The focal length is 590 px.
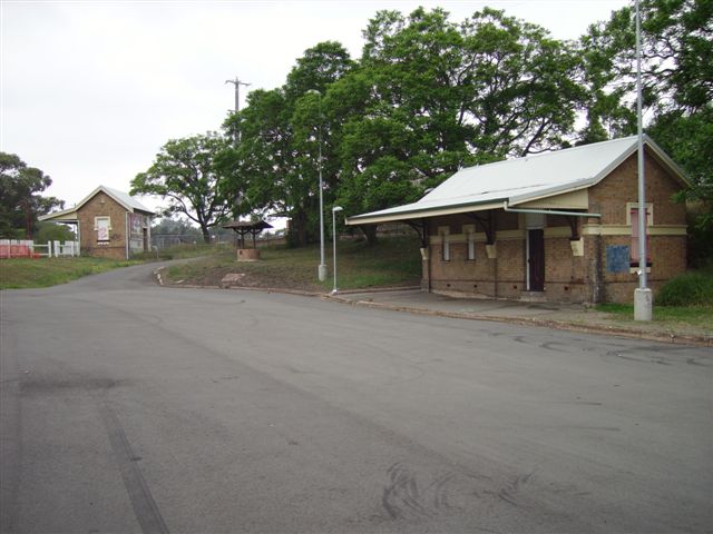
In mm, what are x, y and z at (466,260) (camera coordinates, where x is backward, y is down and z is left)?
(-24375, -254, -4541)

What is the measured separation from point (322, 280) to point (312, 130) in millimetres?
10376

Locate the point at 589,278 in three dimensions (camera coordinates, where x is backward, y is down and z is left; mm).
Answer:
(-19172, 381, -7597)

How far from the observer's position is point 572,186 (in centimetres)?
1869

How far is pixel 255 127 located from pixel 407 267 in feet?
52.0

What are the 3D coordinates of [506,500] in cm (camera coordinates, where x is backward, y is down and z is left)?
(-435, 172, -111)

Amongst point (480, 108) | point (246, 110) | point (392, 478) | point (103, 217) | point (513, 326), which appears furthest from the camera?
point (103, 217)

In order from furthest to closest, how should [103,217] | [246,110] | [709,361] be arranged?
[103,217] > [246,110] > [709,361]

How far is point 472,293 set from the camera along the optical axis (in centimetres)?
2398

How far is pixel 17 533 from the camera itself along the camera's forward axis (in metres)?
3.88

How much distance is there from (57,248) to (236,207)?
616 inches

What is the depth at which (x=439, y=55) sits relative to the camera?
30.2 meters

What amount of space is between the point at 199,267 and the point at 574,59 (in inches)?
981

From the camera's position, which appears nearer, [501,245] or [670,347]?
[670,347]

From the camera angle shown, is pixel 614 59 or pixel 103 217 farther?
pixel 103 217

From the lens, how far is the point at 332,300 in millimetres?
24672

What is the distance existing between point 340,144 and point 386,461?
2931 cm

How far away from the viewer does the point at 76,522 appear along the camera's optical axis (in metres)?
4.03

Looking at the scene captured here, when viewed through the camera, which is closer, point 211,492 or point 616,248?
point 211,492

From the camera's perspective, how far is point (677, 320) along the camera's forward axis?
14.9 metres

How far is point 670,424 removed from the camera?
6.27 metres

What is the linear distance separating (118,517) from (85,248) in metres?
53.3

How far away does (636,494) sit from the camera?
4445 millimetres
